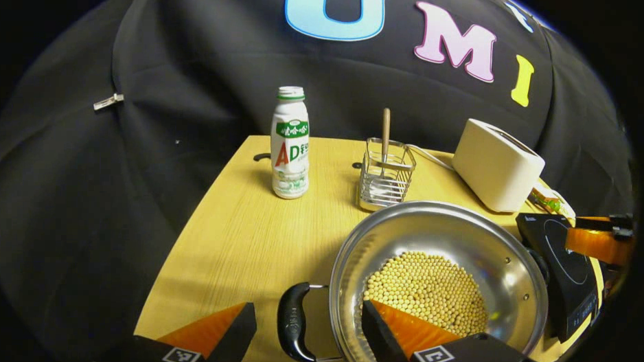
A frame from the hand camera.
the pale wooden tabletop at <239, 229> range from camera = 30.2 cm
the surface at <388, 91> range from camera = 63.9 cm
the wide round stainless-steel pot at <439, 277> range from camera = 23.5 cm
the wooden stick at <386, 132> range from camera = 38.9 cm
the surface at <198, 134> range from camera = 61.2 cm
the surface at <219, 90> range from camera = 54.9 cm
